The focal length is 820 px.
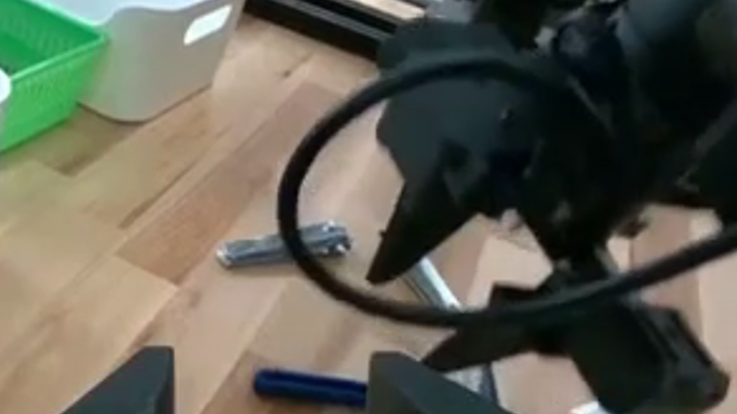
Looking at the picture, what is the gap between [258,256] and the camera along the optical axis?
0.427m

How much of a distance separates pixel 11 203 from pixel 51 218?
0.076 feet

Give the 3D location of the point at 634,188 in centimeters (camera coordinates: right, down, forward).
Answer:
(8.4, -0.5, 29.0)

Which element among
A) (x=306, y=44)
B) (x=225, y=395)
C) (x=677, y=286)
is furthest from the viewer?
(x=306, y=44)

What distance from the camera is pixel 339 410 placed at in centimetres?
36.0

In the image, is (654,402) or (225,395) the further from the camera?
(225,395)

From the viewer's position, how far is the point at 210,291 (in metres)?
0.397

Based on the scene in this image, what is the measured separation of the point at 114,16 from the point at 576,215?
0.958 feet

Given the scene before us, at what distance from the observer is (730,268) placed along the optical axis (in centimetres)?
60.1

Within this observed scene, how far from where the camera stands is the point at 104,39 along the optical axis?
0.459m

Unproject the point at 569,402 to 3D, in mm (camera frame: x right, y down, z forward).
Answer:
(95, 96, 422)

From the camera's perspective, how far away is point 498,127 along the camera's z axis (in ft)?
0.863

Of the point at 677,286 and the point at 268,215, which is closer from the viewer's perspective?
the point at 268,215

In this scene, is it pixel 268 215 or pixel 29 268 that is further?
pixel 268 215

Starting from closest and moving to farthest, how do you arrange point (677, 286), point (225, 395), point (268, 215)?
point (225, 395) < point (268, 215) < point (677, 286)

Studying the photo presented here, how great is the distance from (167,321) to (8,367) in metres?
0.079

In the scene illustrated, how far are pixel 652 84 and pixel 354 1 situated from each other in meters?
0.556

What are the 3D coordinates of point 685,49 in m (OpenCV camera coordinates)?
(0.091, -0.046, 0.269)

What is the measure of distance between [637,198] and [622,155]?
0.019 m

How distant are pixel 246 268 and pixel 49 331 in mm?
115

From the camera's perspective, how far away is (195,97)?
1.848 feet

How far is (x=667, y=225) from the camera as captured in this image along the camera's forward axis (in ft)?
2.055

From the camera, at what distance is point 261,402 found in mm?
347
